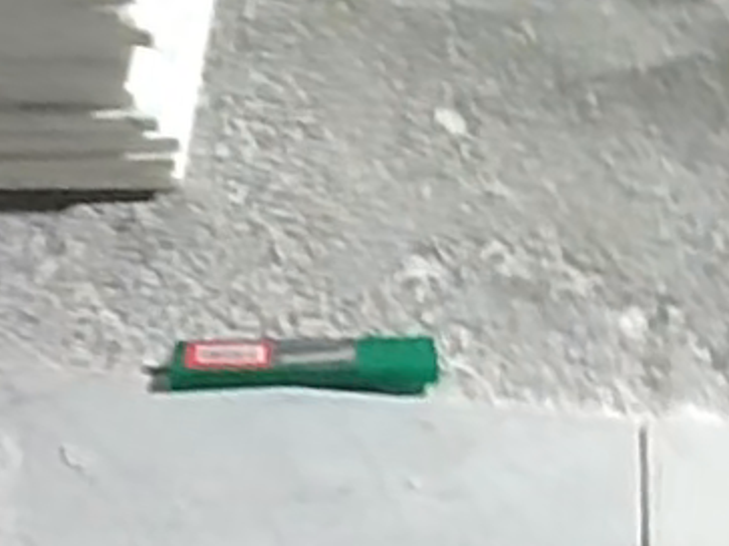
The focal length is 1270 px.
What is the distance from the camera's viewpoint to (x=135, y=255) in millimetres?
608

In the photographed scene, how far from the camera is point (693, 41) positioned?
704 millimetres

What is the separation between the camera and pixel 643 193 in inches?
24.80

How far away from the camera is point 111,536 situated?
0.498 m

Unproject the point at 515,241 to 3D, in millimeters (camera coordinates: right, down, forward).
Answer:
(72, -15, 611)

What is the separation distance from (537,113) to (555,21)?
0.257ft

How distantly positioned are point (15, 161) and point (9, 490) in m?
0.181

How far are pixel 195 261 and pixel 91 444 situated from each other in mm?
115

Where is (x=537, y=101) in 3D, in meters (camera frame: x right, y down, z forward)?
(0.091, -0.090, 0.675)

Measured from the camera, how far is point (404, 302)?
0.587 m

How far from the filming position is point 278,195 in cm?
63.5

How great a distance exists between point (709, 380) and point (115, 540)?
0.863 feet

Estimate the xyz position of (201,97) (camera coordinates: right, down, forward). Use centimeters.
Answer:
(-8.7, -9.4, 68.4)

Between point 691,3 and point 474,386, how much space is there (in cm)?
29.5

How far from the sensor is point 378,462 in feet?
1.712

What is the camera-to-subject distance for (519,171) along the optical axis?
0.641 metres

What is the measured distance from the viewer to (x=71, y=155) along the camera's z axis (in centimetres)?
61.3
